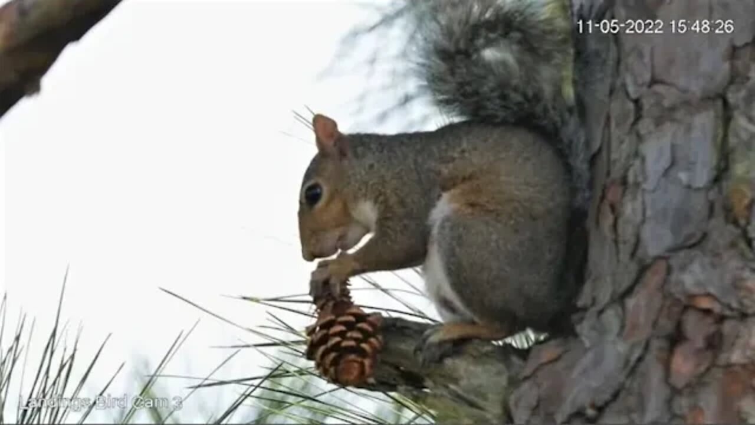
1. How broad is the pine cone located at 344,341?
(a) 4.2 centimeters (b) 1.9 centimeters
a
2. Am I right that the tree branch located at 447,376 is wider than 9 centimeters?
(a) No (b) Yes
a
